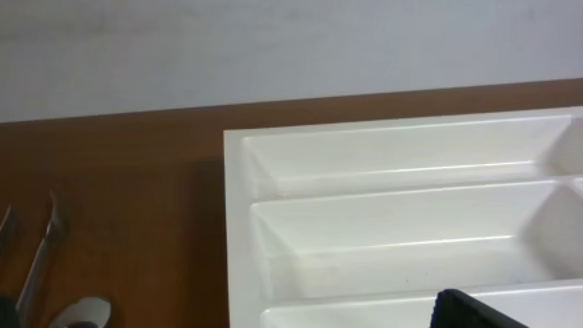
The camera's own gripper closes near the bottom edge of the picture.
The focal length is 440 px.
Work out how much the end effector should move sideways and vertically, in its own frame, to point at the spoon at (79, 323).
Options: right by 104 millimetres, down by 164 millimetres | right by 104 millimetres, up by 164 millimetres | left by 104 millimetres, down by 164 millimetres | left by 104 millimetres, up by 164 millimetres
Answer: left by 104 millimetres, down by 164 millimetres
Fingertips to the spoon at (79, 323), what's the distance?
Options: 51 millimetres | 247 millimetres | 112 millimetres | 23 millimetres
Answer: 247 millimetres
